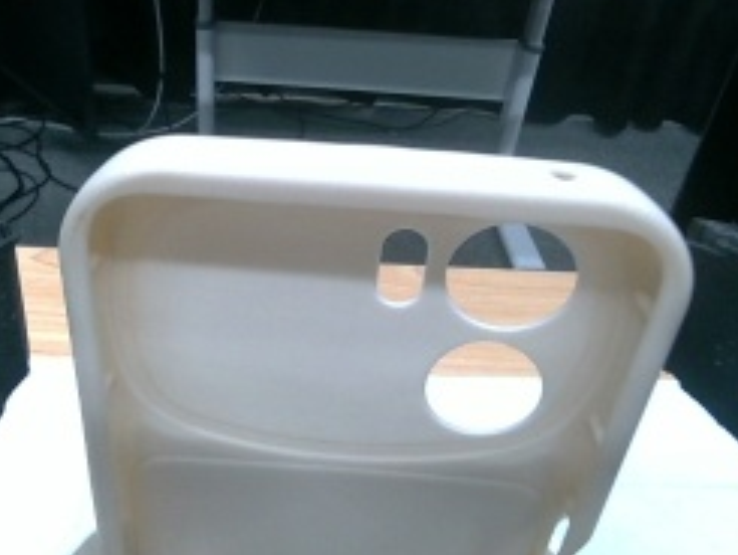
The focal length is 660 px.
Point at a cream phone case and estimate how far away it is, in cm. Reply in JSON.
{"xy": [375, 375], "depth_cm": 10.2}
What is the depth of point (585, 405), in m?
0.09
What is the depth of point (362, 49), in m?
1.61
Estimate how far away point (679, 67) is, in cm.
199.1
